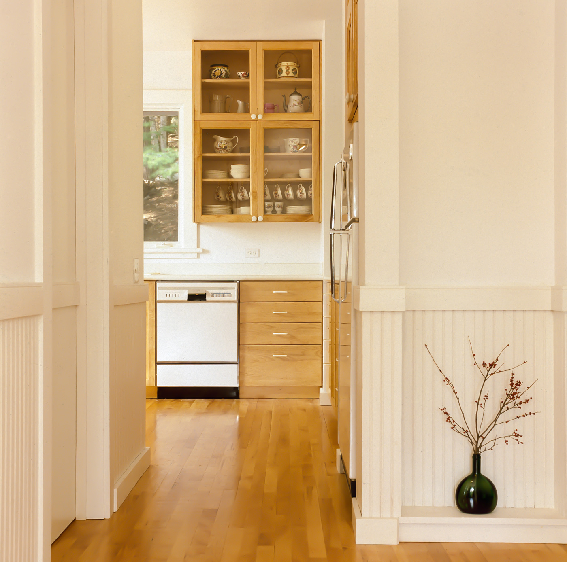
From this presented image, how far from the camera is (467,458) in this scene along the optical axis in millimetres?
1941

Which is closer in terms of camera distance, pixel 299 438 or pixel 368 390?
pixel 368 390

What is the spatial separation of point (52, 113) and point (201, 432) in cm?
200

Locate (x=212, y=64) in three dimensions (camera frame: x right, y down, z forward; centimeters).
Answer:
(-57, -173, 441)

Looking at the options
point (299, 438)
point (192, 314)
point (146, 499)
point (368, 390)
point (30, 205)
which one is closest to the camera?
point (30, 205)

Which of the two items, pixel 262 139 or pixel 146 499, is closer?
pixel 146 499

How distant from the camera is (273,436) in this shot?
122 inches

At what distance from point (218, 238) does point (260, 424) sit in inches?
73.8

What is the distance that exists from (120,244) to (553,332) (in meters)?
1.68

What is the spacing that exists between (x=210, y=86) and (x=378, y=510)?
141 inches

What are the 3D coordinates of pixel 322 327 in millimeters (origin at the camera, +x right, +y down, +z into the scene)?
(291, 344, 4082)

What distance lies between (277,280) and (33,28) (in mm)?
2814

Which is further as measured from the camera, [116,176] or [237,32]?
[237,32]

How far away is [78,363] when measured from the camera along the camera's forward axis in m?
2.04

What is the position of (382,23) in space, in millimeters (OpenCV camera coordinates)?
(325, -849, 1822)

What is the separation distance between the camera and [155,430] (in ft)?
10.6

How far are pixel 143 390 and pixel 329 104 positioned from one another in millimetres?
2626

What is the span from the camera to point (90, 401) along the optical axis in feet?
6.72

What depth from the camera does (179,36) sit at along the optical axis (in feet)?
14.1

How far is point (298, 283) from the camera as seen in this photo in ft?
13.4

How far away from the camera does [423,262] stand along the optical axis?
1.94 m

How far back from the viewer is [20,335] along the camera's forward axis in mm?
1329

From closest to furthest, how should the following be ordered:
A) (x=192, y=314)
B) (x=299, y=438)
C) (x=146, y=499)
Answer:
(x=146, y=499) → (x=299, y=438) → (x=192, y=314)
